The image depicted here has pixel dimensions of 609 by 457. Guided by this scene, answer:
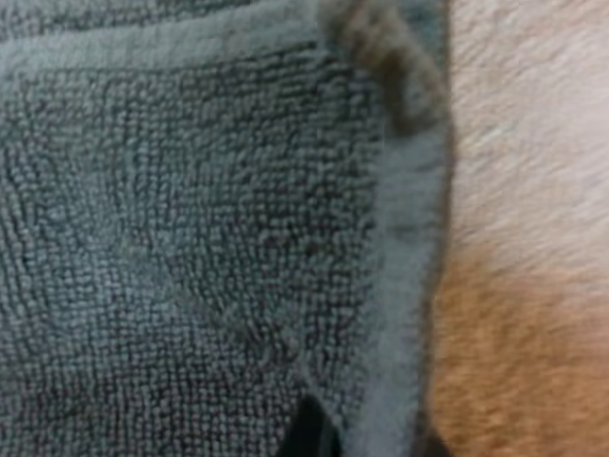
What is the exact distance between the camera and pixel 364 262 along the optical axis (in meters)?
0.13

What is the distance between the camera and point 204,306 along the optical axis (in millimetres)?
142

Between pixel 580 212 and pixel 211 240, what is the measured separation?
9.0cm

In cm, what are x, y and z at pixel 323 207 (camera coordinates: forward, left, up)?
(13.3, -0.4, 0.4)

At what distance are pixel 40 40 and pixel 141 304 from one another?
0.200ft

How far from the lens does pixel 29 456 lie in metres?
0.15

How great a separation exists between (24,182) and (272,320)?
0.204ft

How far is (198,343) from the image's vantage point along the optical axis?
0.473 ft

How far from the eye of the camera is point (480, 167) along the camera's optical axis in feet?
0.51

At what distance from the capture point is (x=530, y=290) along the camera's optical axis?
16.0cm

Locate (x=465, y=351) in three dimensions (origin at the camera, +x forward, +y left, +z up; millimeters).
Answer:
(161, -41, -31)

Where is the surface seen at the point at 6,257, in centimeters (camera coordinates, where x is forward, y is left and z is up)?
(14.5, 6.6, -0.7)

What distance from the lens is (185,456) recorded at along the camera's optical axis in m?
0.15

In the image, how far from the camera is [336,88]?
0.13 meters

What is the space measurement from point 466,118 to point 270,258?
5.9cm

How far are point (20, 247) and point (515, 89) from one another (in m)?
0.12

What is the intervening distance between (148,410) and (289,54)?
8.5 centimetres

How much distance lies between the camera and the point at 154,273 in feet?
0.47
